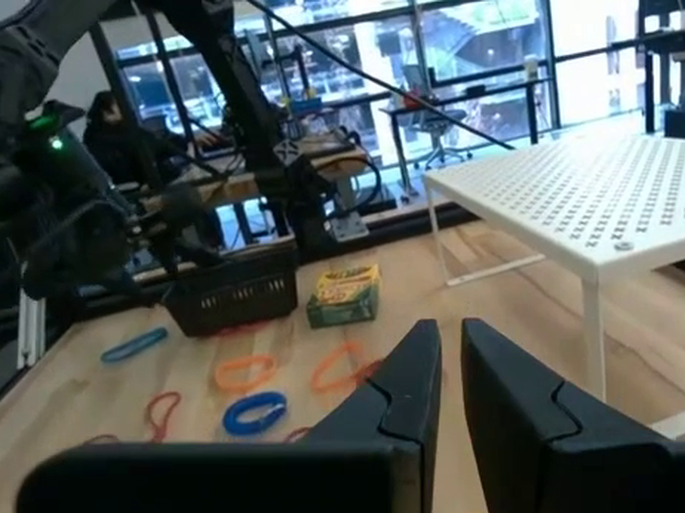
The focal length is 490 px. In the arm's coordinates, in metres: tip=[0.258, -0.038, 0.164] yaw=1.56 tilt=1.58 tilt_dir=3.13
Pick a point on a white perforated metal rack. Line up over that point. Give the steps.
White perforated metal rack: pixel (620, 205)
Where the gripper would land: below the picture
Error right in the picture: about 0.115 m
Error up in the picture: about 0.206 m
Picture right, in the arm's axes = (cos(yaw), sin(yaw)) = (cos(1.56), sin(1.56)) = (0.011, 1.000)
Picture up, in the arm's axes = (-sin(yaw), cos(yaw)) = (-1.000, 0.011)
Move = error right * picture right + error up * picture up = 0.115 * (0.011, 1.000) + 0.206 * (-1.000, 0.011) = (-0.205, 0.117) m
Goal = tip + move = (0.258, -0.038) + (-0.205, 0.117) = (0.053, 0.079) m
Length of the move = sqrt((-0.205)^2 + 0.117^2) = 0.236 m
Already lined up (within 0.02 m)? 0.236 >= 0.02, so no
